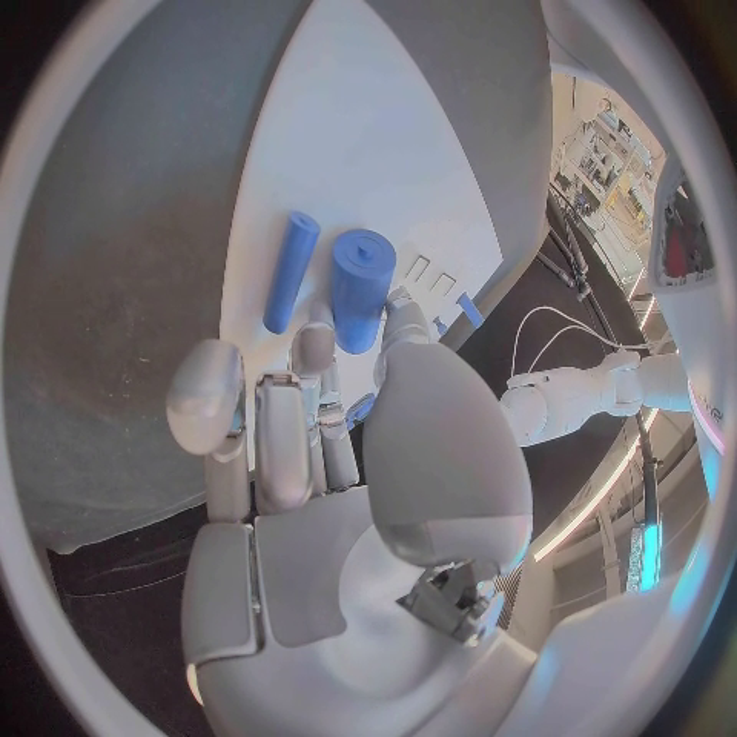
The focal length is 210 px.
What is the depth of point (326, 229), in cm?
9.6
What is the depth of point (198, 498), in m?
0.270
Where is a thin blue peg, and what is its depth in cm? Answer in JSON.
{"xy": [290, 272], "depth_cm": 8.5}
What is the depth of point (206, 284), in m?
0.080
